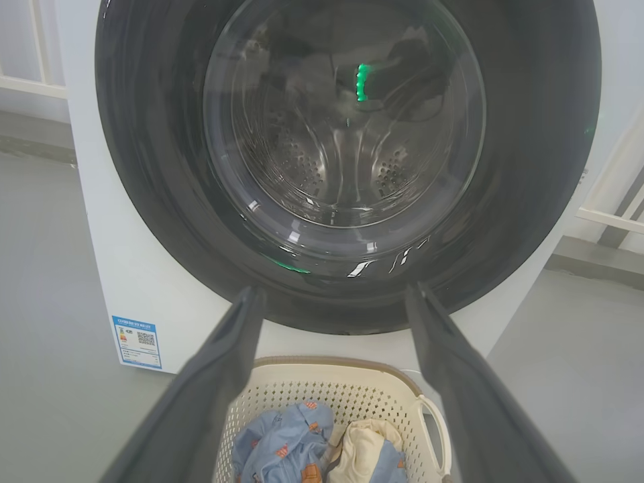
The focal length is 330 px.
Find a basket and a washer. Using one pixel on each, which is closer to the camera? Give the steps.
Basket: at (367, 391), depth ≈ 53.7 cm
Washer: at (334, 145), depth ≈ 39.2 cm
Comparison: 39.2 < 53.7
Closer: washer
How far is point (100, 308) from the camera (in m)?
0.66
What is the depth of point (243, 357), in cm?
8.3
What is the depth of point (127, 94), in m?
0.31
